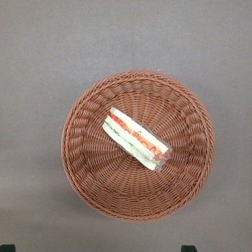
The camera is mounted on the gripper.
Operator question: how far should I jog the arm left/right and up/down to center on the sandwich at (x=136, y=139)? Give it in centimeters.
Just 4.0 cm to the right and 3.4 cm up.
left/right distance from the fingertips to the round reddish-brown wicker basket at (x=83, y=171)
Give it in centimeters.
Roughly 6.3 cm to the left.
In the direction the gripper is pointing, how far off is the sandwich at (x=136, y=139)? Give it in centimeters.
33.2 cm forward.
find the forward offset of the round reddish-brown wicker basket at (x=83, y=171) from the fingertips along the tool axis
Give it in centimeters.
That'd be 41.2 cm.
